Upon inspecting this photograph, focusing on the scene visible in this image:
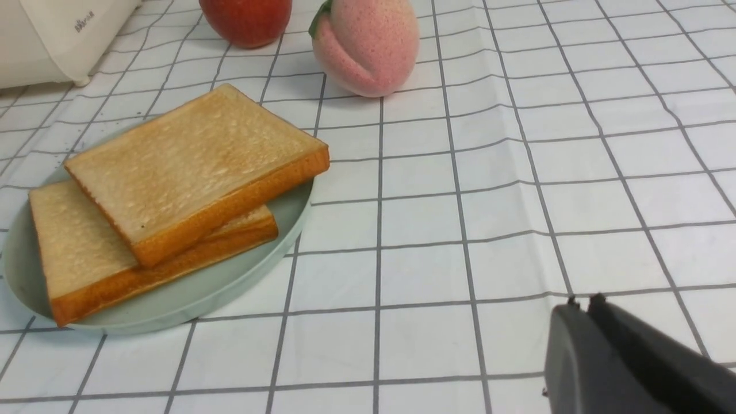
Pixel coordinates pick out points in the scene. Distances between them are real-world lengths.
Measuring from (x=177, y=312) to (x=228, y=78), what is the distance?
252 mm

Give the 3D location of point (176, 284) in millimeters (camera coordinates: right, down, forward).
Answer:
(-110, 37, 283)

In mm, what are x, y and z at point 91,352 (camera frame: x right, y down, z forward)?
(-146, 69, 266)

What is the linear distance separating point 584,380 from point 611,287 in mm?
182

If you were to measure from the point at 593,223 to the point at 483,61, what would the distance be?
0.18 m

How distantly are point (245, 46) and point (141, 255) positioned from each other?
279 millimetres

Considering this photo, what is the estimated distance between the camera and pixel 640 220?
27.5cm

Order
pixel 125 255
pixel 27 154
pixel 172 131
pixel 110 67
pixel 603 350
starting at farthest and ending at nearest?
pixel 110 67 → pixel 27 154 → pixel 172 131 → pixel 125 255 → pixel 603 350

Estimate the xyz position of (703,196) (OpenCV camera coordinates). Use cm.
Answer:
(17.3, -1.1, 28.0)

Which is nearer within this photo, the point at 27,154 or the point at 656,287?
the point at 656,287

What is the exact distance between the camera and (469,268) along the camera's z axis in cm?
26.9

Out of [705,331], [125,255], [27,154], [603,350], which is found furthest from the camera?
[27,154]

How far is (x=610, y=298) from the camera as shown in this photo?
0.24m

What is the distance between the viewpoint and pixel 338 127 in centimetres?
37.5

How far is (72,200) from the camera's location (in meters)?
0.31

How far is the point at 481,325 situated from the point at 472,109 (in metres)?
0.18

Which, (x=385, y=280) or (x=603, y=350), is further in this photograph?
(x=385, y=280)

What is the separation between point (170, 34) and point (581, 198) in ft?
1.40

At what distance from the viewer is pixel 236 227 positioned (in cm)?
28.0

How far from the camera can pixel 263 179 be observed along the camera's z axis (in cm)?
28.0

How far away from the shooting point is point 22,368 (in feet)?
0.87

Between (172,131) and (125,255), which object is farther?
(172,131)

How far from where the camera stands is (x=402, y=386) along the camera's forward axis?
229mm
